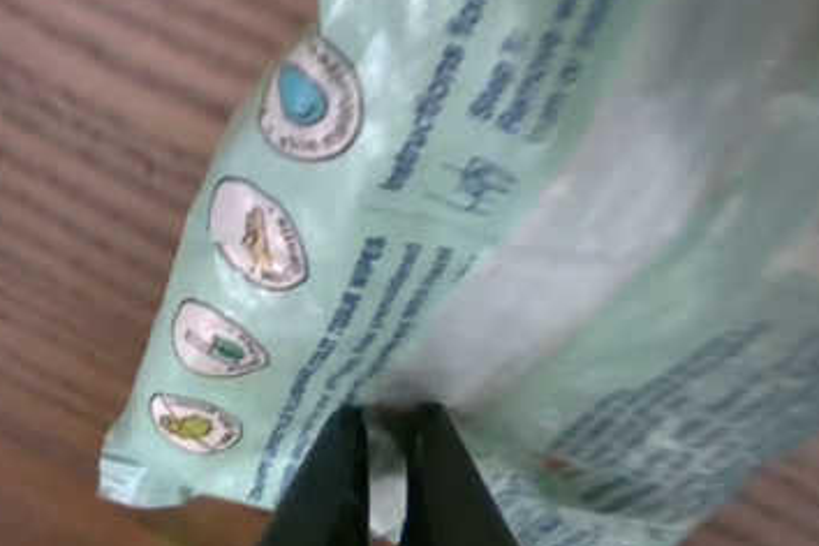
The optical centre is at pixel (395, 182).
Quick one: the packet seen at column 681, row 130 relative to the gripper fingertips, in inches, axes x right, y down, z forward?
(1.3, -1.5, -0.6)

